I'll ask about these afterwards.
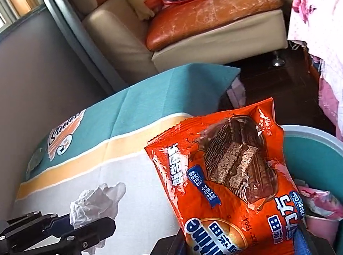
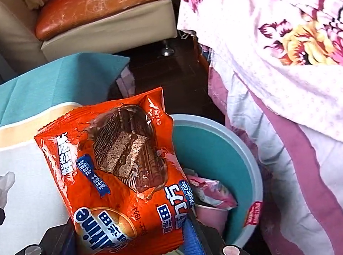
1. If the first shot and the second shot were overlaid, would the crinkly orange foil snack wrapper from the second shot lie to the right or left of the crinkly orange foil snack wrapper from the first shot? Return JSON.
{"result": "left"}
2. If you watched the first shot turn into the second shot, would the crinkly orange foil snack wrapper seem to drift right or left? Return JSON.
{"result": "left"}
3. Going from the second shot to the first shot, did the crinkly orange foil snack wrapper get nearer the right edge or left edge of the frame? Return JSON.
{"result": "right edge"}
